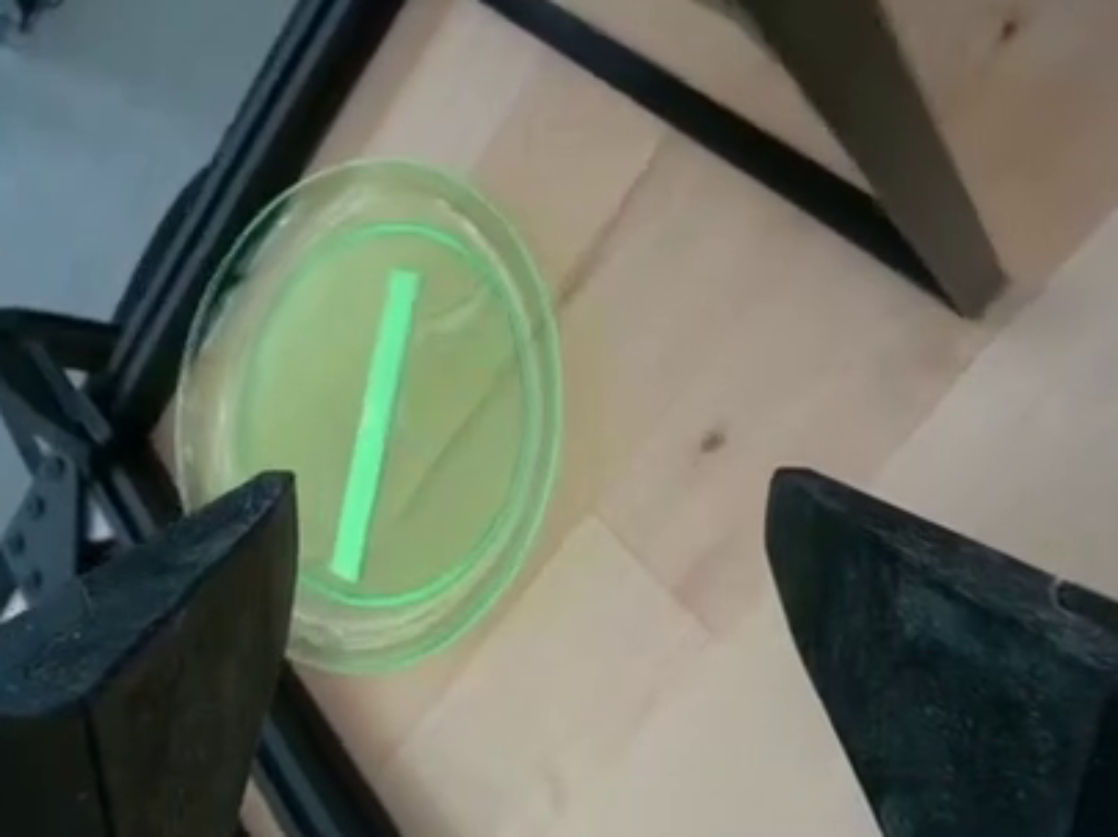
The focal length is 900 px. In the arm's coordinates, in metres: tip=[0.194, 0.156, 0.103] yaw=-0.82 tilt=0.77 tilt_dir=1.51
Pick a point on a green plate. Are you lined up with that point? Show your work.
Green plate: pixel (374, 352)
Where the gripper would land, going straight down: (788, 524)
Gap right in the image: about -0.122 m
Gap up in the image: about 0.054 m
Image right, in the arm's axes = (cos(yaw), sin(yaw)) = (cos(-0.82), sin(-0.82)) = (0.682, -0.731)
Image up, in the arm's axes = (-sin(yaw), cos(yaw)) = (0.731, 0.682)
Move = gap right * image right + gap up * image up = -0.122 * (0.682, -0.731) + 0.054 * (0.731, 0.682) = (-0.044, 0.126) m
New position = tip + move = (0.194, 0.156) + (-0.044, 0.126) = (0.150, 0.282) m
Distance to move = sqrt((-0.044)^2 + 0.126^2) = 0.133 m
Lined up (within 0.02 m)? 0.133 >= 0.02, so no
